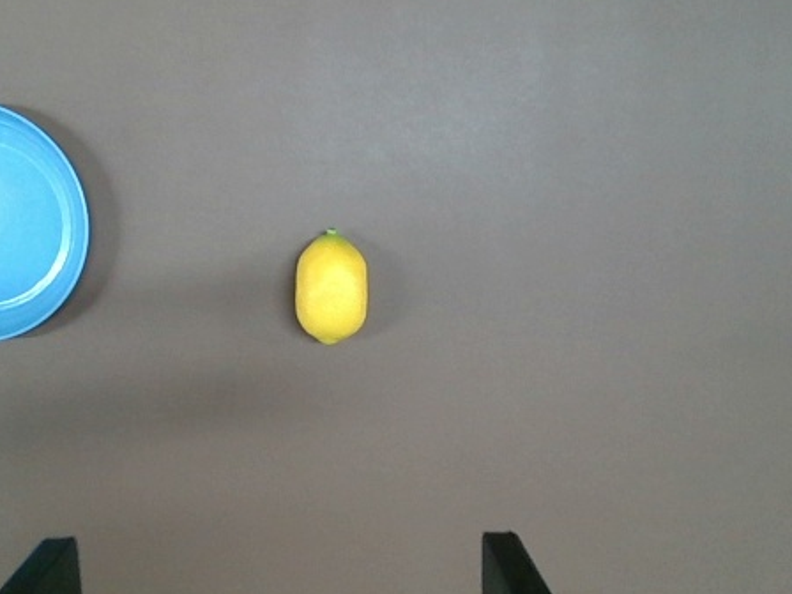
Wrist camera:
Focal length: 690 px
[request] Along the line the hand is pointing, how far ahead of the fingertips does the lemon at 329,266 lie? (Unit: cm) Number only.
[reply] 38.0
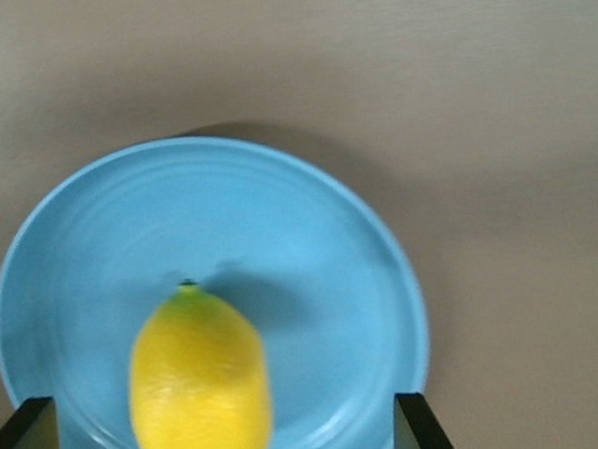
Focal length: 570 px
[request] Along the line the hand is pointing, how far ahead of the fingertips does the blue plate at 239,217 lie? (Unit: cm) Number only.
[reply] 10.4
